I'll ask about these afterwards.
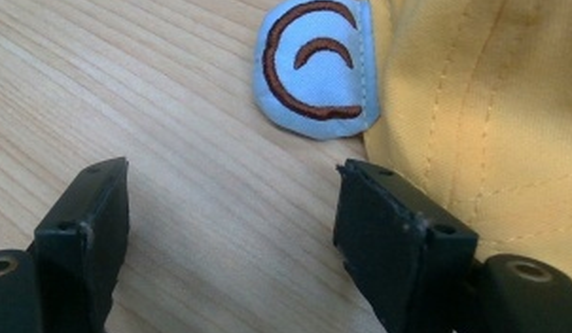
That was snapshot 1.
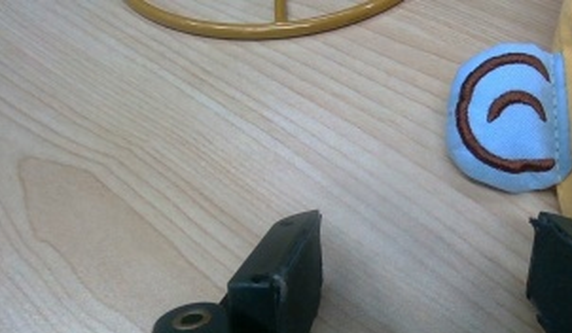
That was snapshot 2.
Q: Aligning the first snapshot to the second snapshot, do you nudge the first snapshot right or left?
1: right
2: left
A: 1
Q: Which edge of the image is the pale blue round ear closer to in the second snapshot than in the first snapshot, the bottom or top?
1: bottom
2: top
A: 1
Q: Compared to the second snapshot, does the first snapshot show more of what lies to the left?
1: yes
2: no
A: 2
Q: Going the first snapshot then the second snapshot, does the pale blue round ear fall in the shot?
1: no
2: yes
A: 2
